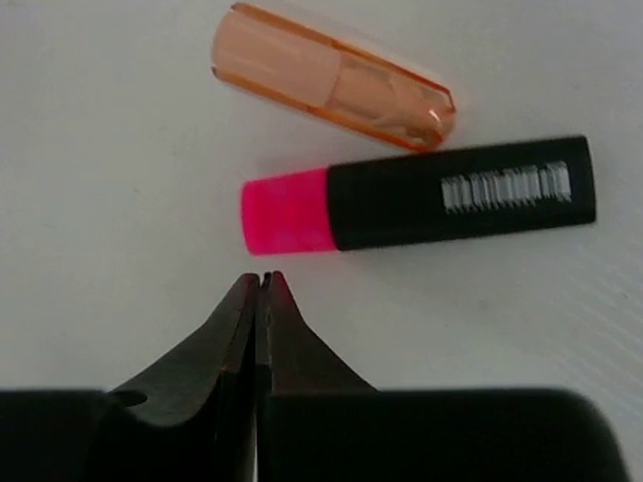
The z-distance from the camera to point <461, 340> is 7.2 in.
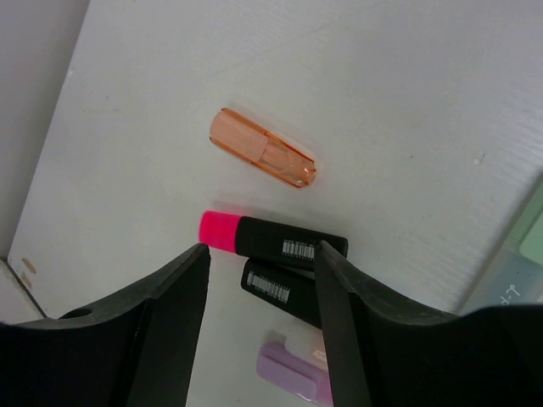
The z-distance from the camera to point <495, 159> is 6.7 in.
